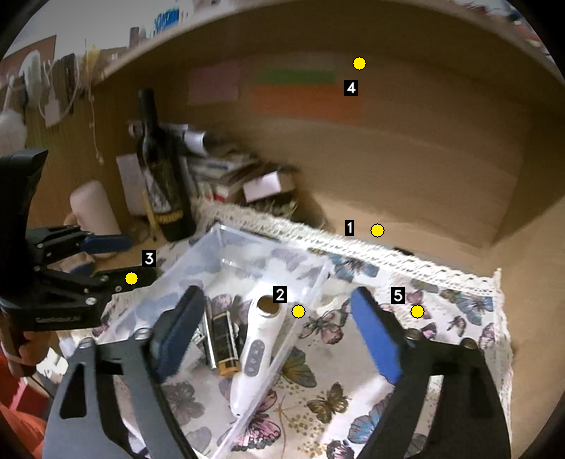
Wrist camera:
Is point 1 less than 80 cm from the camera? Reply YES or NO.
YES
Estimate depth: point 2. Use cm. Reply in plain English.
From the lens, point 2 is about 27.2 cm away.
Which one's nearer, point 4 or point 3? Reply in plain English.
Comparing point 4 with point 3, the nearer to the camera is point 3.
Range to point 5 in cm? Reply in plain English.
From the lens, point 5 is about 25.4 cm away.
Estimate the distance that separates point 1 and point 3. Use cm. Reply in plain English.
Measured point to point, point 1 and point 3 are 40.5 cm apart.
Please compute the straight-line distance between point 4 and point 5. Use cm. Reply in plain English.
Point 4 and point 5 sit about 38.8 cm from each other.
